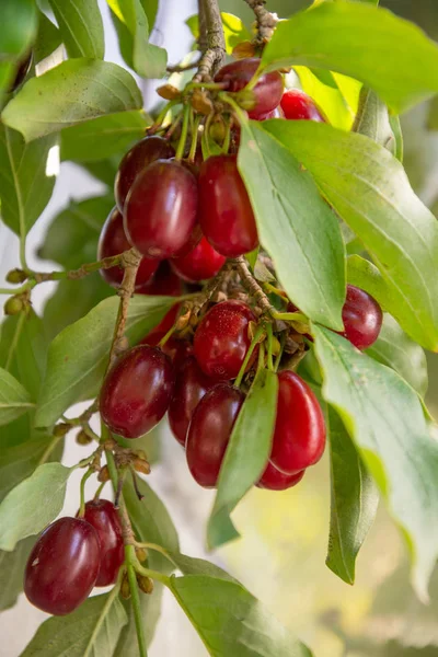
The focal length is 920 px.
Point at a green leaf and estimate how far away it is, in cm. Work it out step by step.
Pixel: (295, 225)
Opposite edges: (251, 122), (336, 327)
Size in the image = √((336 - 251)² + (327 - 122)²) = 222 px
True size ≈ 4.1 cm
Distance from the camera = focal length · true size / size in the image = 920 · 4.1 / 222 = 17.0 cm
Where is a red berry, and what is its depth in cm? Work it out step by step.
Pixel: (226, 207)
Opposite edges: (214, 156), (237, 255)
Size in the image = √((237 - 214)² + (255 - 156)²) = 102 px
True size ≈ 1.9 cm
Distance from the camera = focal length · true size / size in the image = 920 · 1.9 / 102 = 17.1 cm
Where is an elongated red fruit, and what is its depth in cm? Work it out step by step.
Pixel: (297, 426)
Opposite edges: (294, 372), (298, 471)
Size in the image = √((298 - 294)² + (471 - 372)²) = 99 px
True size ≈ 2.0 cm
Distance from the camera = focal length · true size / size in the image = 920 · 2.0 / 99 = 18.6 cm
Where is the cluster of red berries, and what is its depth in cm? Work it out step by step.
Pixel: (223, 332)
Opposite edges: (214, 483), (220, 69)
Size in the image = √((220 - 214)² + (483 - 69)²) = 414 px
True size ≈ 8.6 cm
Distance from the camera = focal length · true size / size in the image = 920 · 8.6 / 414 = 19.1 cm
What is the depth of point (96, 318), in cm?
22.1
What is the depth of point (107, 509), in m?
0.224
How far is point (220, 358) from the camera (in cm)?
20.1
